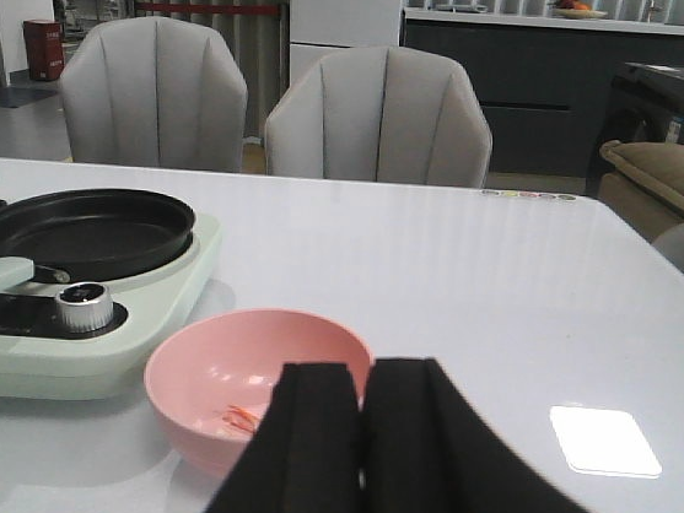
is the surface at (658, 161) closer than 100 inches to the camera yes
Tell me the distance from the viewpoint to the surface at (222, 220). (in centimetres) approx. 72.7 centimetres
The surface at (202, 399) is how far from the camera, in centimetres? approx. 38.3 centimetres
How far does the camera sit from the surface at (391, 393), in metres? approx. 0.104 metres
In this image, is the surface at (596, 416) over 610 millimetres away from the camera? no
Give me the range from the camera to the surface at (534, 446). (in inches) approx. 15.5 inches
